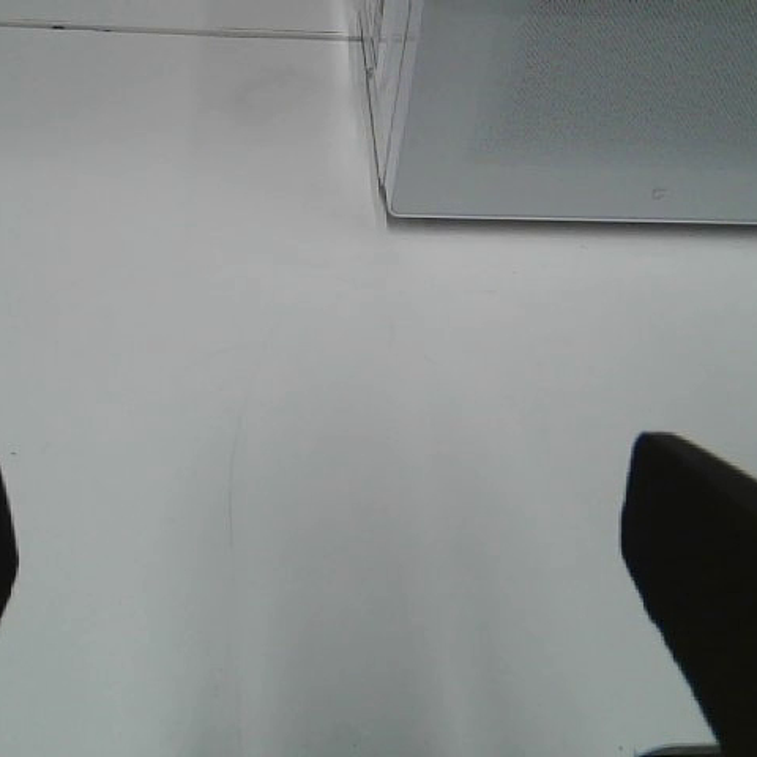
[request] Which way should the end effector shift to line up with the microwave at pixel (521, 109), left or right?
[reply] right
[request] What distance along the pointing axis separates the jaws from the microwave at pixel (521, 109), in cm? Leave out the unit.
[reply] 37.5
